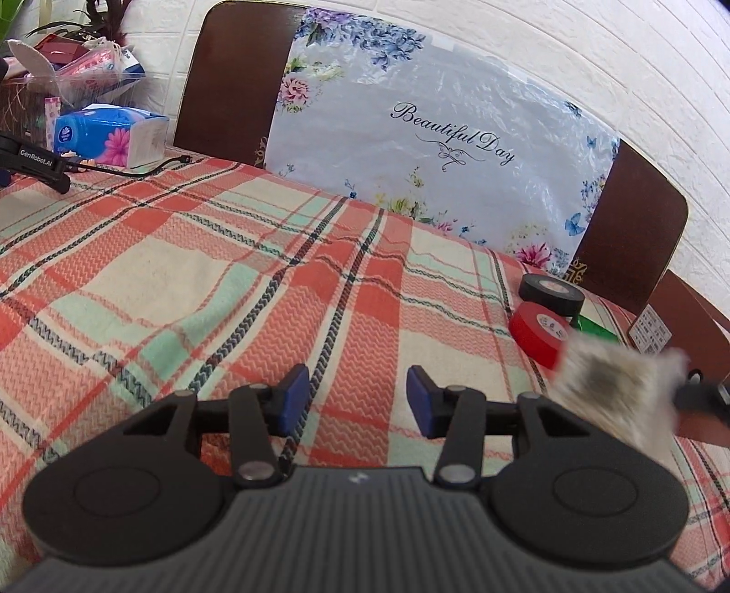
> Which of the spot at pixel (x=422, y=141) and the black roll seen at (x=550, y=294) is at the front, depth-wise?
black roll seen at (x=550, y=294)
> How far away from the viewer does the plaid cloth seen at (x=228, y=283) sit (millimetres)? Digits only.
191
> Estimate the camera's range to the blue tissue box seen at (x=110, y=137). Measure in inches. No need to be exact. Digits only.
10
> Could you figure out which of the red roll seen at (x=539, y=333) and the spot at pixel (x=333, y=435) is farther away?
red roll seen at (x=539, y=333)
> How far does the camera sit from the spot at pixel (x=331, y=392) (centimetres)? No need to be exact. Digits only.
15
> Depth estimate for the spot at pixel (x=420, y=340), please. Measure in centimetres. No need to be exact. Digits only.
20
